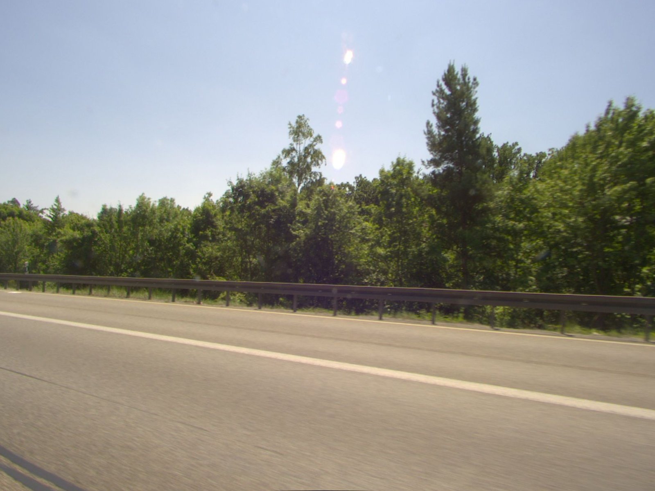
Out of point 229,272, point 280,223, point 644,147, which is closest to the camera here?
point 644,147

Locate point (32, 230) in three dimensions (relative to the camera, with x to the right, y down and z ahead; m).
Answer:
(-31.13, -1.58, 41.87)

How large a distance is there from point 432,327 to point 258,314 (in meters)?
4.35

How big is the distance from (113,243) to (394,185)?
742 inches

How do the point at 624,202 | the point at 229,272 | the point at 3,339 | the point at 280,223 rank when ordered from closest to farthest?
1. the point at 3,339
2. the point at 624,202
3. the point at 280,223
4. the point at 229,272

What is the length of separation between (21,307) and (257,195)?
1171cm

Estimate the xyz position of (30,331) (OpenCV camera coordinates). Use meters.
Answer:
(-5.90, 1.64, 7.87)

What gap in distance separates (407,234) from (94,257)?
70.7ft

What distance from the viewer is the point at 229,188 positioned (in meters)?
22.1

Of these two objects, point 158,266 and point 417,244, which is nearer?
point 417,244

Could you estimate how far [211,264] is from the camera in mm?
24195

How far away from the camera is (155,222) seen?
2557 centimetres

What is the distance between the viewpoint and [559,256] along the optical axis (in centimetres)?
1399

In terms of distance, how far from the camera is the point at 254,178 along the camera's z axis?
22817 mm

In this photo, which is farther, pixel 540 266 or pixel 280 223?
pixel 280 223

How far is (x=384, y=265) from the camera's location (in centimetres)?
1811

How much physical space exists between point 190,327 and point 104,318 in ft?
9.09

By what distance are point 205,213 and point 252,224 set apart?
716 cm

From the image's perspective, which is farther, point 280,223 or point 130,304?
point 280,223

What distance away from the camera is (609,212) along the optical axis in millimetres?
12211

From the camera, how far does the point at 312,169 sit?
87.4 ft

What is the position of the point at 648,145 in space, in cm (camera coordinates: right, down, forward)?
(994, -299, 1266)

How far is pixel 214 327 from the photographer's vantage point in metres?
8.36
